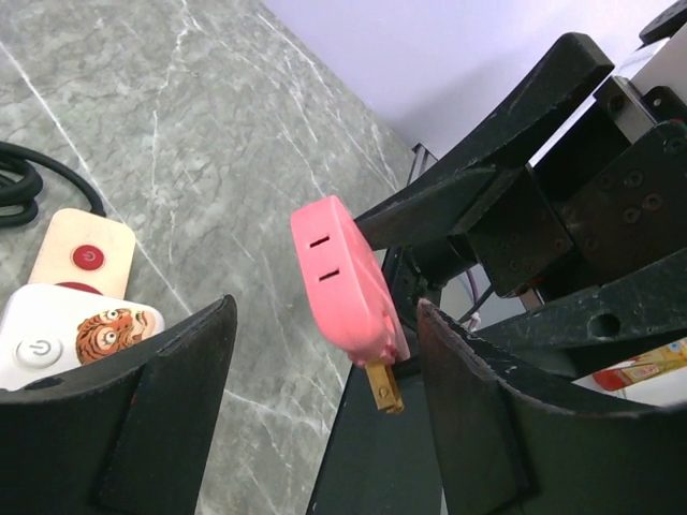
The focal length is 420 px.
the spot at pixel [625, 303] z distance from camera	4.9 inches
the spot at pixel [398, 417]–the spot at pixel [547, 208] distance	10.0 inches
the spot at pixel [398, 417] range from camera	14.3 inches
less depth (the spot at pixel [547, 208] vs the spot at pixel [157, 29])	the spot at pixel [547, 208]
